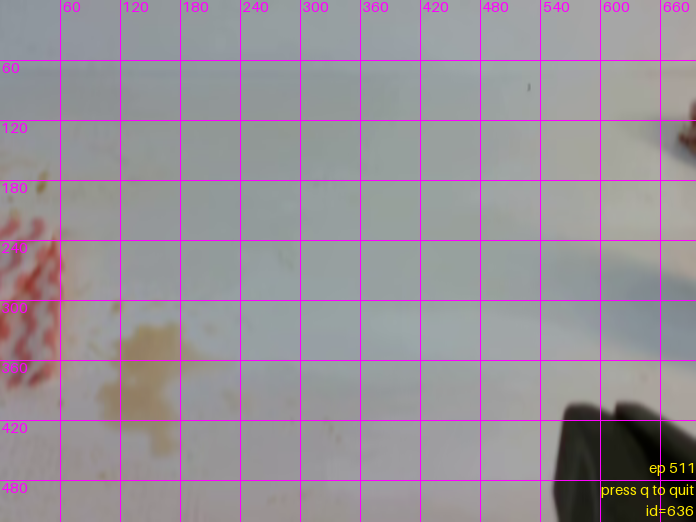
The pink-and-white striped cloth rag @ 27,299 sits 33.5 cm from the camera.
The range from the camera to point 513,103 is 54.9 cm.
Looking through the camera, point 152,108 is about 50.0 cm away.
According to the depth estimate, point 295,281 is 36.8 cm from the camera.
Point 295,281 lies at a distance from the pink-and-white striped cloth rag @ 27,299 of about 13.7 cm.
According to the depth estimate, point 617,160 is 49.3 cm from the camera.
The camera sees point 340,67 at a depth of 56.8 cm.
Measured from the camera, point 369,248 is 39.5 cm away.
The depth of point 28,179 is 42.3 cm.
